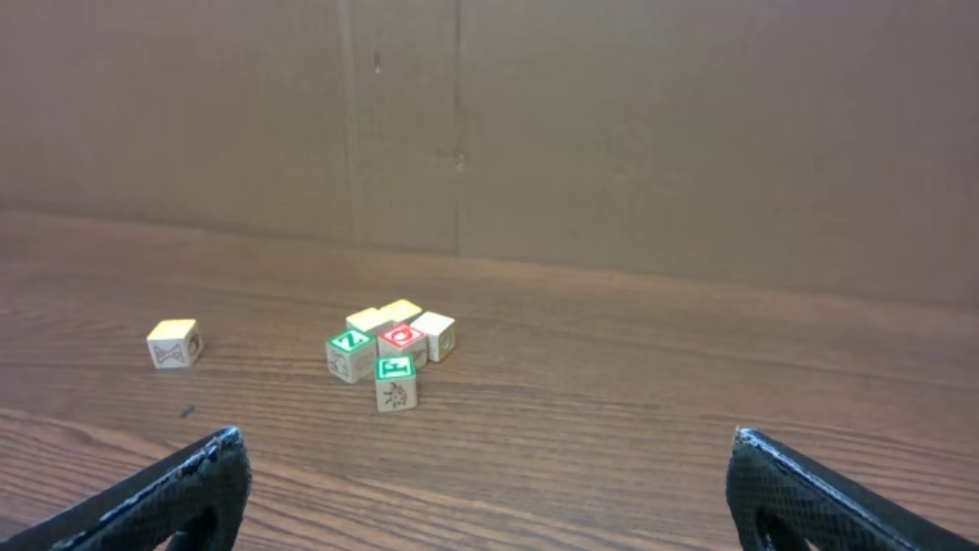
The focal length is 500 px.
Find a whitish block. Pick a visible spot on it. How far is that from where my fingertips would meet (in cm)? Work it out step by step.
Where the fingertips would meet: pixel (484, 455), depth ≈ 9.5 cm
Whitish block: pixel (352, 346), depth ≈ 40.5 cm
Ahead = object depth − fingertip depth = 40.5 − 9.5 = 31.0 cm
Right of the fingertips ≈ -10.8 cm
Down from the fingertips ≈ 2.5 cm
Distance = √(ahead² + right² + down²) = √(31.0² + (-10.8)² + 2.5²) = 32.9 cm
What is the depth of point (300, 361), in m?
0.439
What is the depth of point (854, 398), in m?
0.405
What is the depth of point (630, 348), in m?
0.467
